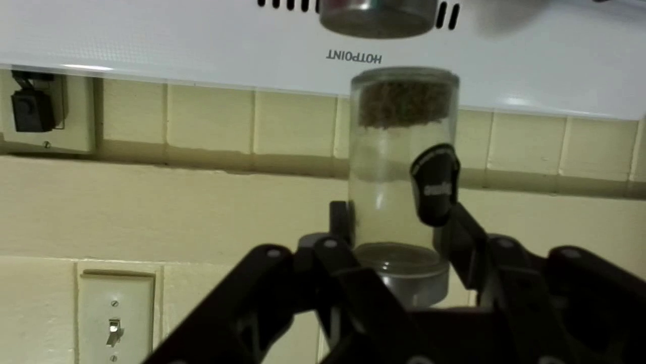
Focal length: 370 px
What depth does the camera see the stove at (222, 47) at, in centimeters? I'd estimate 29.5 centimeters.
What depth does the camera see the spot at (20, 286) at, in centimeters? I'd estimate 36.8 centimeters.
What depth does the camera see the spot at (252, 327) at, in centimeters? I'd estimate 9.6 centimeters.
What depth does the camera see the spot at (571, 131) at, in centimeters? I'd estimate 39.8 centimeters.
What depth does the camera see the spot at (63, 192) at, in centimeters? I'd estimate 34.4 centimeters.
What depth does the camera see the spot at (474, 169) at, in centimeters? I'd estimate 39.5 centimeters.
